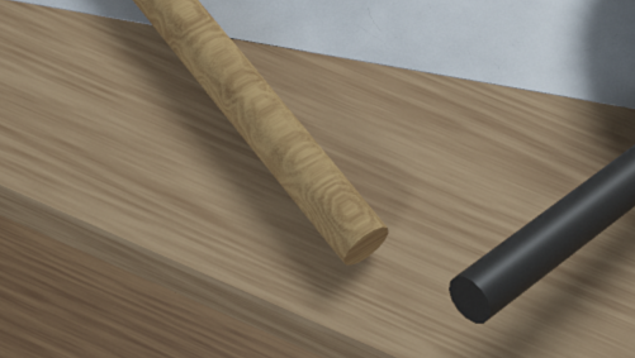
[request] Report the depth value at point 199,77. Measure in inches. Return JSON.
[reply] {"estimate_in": 27.0}
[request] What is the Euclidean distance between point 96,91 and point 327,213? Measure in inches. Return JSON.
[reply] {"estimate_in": 5.3}
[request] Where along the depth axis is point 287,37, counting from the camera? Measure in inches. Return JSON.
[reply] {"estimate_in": 28.3}
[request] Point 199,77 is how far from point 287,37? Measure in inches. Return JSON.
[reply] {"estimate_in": 2.3}
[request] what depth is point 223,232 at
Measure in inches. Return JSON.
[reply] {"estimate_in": 26.0}
